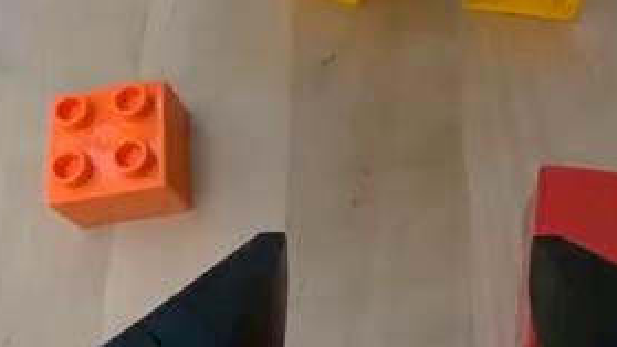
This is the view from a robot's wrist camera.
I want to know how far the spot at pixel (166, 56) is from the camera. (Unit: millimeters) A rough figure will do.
About 216 mm.

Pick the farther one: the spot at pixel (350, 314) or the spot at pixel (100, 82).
The spot at pixel (100, 82).

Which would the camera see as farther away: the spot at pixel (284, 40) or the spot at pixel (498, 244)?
The spot at pixel (284, 40).

